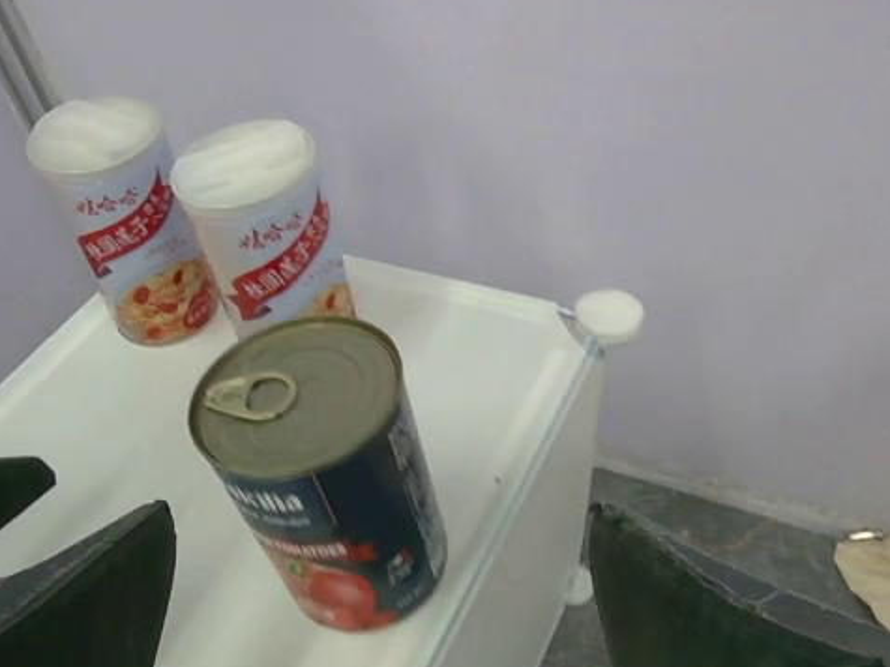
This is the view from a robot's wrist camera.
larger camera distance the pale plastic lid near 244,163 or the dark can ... the pale plastic lid
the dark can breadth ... 2.6 inches
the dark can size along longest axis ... 4.8 inches
